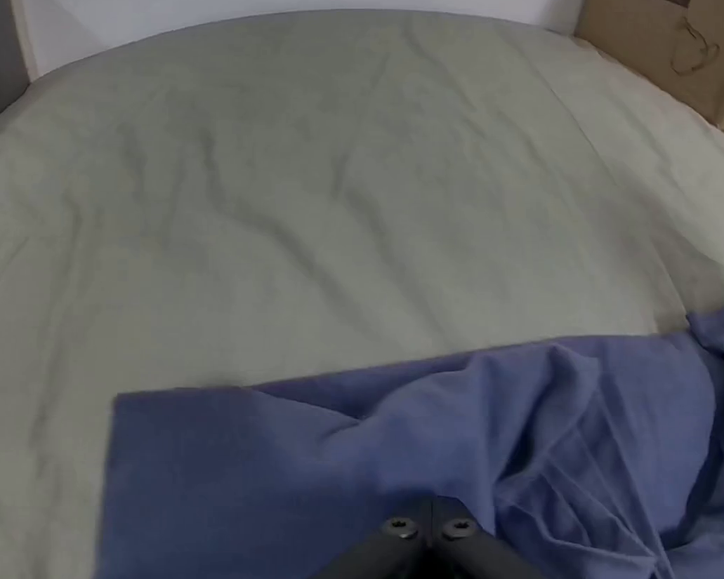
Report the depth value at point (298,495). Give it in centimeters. Roughly 12.1 cm.
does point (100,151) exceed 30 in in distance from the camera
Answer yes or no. no
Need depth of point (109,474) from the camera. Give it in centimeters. Point (109,474) sits about 13.2 cm away.
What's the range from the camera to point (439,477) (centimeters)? About 12.0 cm.
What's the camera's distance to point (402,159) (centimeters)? Depth: 28.5 cm.
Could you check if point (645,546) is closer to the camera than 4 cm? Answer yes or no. no
